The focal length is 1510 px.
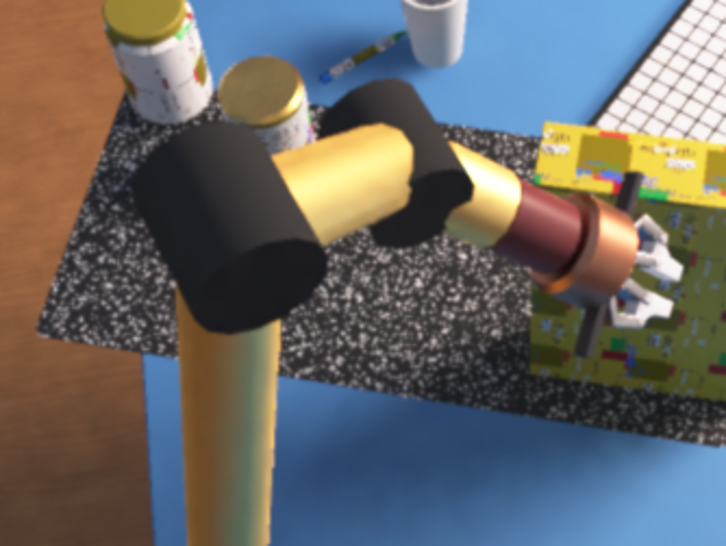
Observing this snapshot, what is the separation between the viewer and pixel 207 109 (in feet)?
4.78

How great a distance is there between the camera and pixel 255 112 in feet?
4.30

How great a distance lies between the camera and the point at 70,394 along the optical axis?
218.2cm

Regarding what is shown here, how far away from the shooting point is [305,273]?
2.188ft

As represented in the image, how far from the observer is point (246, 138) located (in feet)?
2.22

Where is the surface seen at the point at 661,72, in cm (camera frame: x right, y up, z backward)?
(28.1, 18.9, -141.1)

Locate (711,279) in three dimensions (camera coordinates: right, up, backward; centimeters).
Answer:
(25.6, -0.4, -109.1)

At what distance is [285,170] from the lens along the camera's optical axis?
696mm

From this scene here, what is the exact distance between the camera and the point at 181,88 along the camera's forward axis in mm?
1407

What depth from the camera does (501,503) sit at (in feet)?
4.01

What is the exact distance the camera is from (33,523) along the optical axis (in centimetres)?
208.6

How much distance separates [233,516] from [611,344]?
0.45 metres

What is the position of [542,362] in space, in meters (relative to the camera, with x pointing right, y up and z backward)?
(0.150, -0.075, -1.257)
